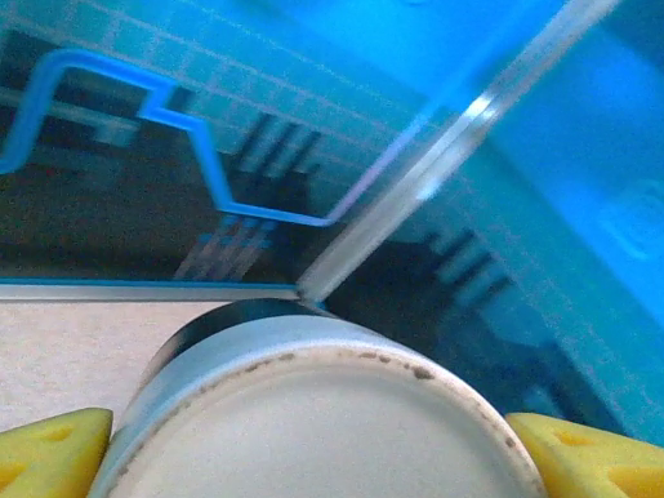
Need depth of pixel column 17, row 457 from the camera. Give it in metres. 0.068m
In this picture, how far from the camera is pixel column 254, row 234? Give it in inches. 29.5in
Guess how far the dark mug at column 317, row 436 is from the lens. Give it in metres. 0.066m
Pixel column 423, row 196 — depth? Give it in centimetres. 81.1cm
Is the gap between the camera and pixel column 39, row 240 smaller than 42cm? No
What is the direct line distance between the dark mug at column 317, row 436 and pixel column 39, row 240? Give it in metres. 0.592m
